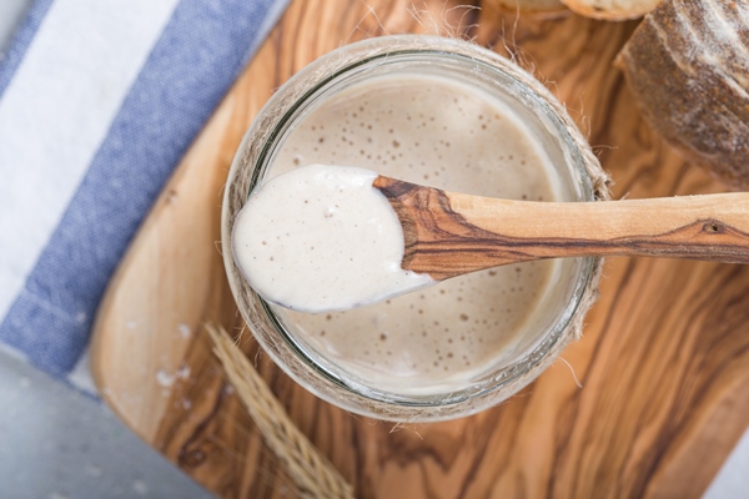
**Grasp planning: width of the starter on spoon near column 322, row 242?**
1.4 in

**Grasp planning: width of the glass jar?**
3.9 in

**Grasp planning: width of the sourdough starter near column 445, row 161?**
3.4 in

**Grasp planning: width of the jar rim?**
3.9 in

